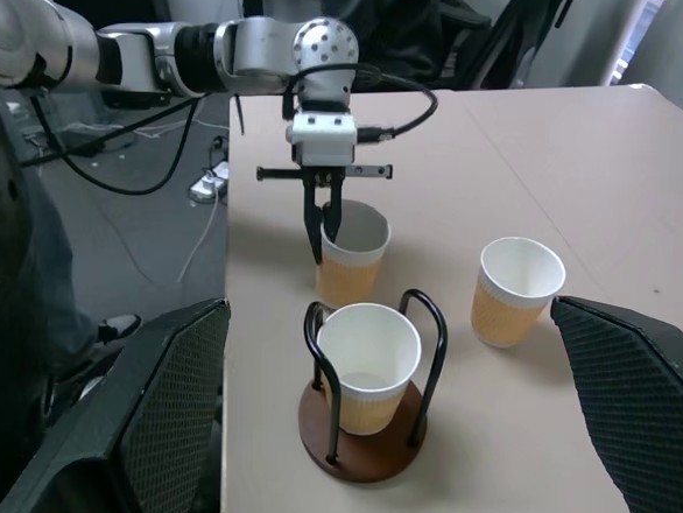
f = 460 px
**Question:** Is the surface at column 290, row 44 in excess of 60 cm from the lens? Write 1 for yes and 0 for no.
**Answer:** 0

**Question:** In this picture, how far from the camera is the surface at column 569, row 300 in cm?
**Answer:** 9.9

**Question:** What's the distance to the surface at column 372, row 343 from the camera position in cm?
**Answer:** 36.1

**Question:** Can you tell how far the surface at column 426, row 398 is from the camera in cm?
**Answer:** 32.3

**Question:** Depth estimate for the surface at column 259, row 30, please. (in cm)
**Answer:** 38.8

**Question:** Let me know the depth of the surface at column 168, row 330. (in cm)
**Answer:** 7.8

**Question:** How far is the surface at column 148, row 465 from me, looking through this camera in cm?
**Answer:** 6.3

